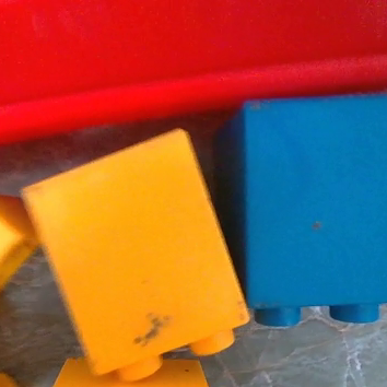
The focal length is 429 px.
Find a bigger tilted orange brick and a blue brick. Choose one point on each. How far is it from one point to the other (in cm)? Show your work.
Bigger tilted orange brick: pixel (133, 260), depth ≈ 7.9 cm
Blue brick: pixel (319, 201), depth ≈ 7.8 cm
Offset in the image plane ≈ 3.6 cm
Depth offset = 7.9 - 7.8 = 0.1 cm
Total distance = sqrt(offset in the image plane^2 + depth offset^2) = sqrt(3.6^2 + 0.1^2) = 3.6 cm
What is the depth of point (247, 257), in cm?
7.9
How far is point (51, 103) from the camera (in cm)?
7.1
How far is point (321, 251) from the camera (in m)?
0.079
